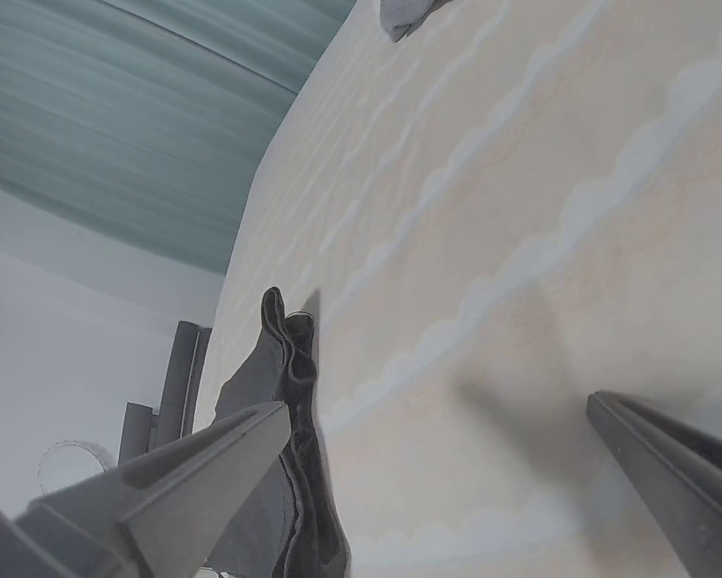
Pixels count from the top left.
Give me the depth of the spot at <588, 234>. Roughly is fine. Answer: 9 cm
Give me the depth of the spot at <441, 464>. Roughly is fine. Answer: 12 cm
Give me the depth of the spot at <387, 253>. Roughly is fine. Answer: 19 cm
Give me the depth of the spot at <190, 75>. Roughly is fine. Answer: 137 cm
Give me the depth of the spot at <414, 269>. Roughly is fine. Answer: 17 cm
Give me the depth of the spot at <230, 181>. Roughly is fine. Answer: 193 cm
